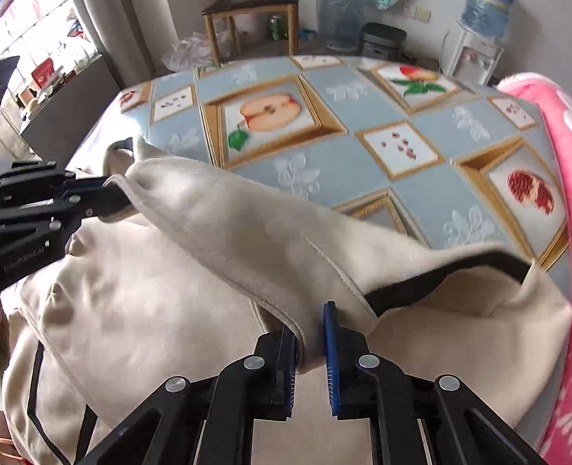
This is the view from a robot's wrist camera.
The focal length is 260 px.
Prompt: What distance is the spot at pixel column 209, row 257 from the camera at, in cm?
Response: ~10.5 cm.

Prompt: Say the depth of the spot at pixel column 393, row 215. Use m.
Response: ~0.171 m.

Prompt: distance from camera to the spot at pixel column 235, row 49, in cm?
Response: ~120.8 cm.

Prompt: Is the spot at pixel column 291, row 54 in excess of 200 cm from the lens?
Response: No.

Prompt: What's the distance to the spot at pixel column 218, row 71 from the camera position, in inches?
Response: ~11.4 in.

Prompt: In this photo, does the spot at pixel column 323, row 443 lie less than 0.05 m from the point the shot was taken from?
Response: No.

